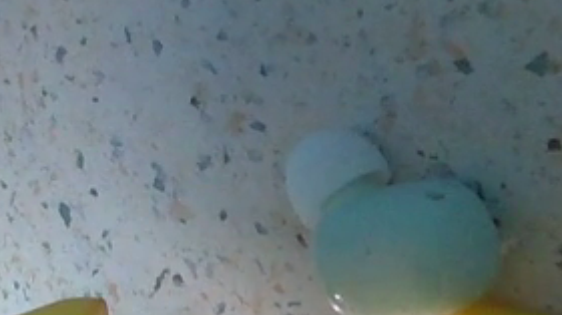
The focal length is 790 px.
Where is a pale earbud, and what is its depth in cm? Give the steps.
Pixel: (406, 247)
Edge pixels: (311, 249), (477, 188)
Apparent size = sqrt((477 - 311)^2 + (249 - 188)^2) = 177 px
Actual size ≈ 2.0 cm
Depth = focal length * actual size / apparent size = 790 * 2.0 / 177 = 8.9 cm
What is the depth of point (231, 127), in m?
0.112
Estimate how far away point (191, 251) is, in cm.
12.0
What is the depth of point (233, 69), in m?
0.111
